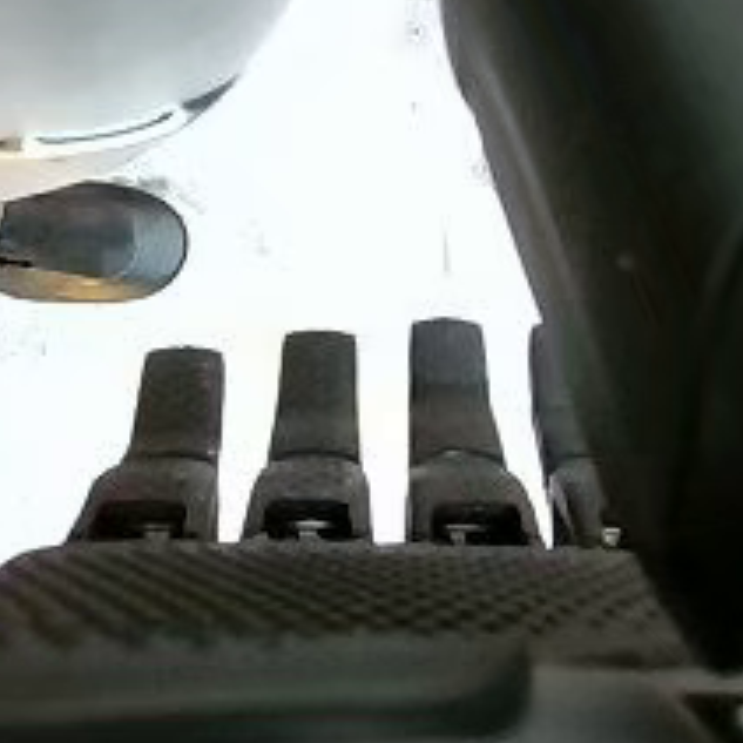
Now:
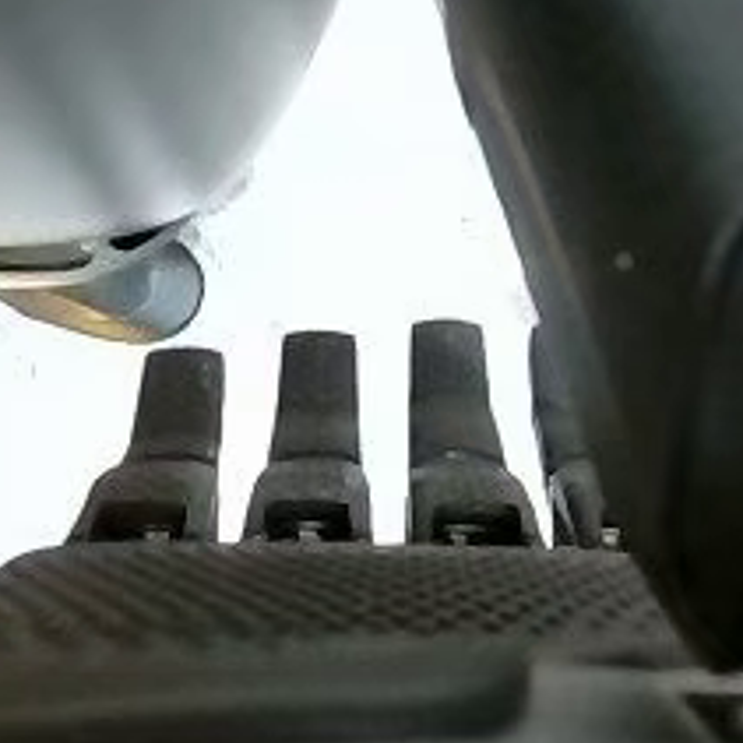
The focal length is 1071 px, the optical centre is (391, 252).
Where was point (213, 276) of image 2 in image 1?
[192, 225]
